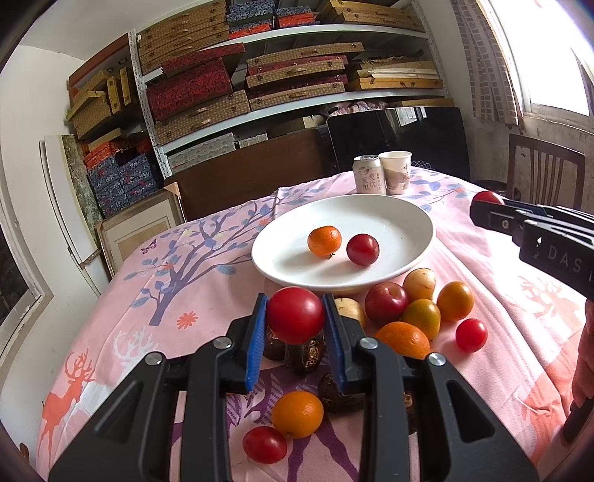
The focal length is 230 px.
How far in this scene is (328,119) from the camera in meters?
1.019

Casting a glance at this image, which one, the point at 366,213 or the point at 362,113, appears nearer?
the point at 366,213

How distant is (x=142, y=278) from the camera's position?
39.9cm

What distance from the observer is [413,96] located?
1.088 m

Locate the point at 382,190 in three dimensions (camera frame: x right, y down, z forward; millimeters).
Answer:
(184, -112, 439)

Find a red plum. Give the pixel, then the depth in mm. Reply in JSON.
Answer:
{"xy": [362, 249], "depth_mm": 253}

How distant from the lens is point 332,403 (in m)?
0.130

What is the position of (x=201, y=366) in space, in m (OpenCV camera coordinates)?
(-0.031, 0.041, 0.064)

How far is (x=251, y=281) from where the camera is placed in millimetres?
308

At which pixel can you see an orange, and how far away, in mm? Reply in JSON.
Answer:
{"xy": [324, 241], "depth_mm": 288}

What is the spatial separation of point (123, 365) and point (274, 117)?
4.501 feet

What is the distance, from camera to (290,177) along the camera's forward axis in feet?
3.863

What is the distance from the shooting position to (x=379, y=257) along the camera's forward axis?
277 mm

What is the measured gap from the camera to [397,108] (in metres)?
1.005

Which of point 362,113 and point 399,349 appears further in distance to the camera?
point 362,113

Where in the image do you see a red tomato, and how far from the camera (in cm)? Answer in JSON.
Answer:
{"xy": [295, 314], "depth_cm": 10.4}

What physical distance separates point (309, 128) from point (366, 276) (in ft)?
3.554

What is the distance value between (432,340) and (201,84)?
1248 mm

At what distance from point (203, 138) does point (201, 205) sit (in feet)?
1.253

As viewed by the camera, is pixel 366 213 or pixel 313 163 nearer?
pixel 366 213

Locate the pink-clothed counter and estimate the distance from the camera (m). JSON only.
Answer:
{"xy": [178, 282], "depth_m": 0.356}

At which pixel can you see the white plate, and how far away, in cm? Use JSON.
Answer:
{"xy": [416, 219], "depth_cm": 30.0}
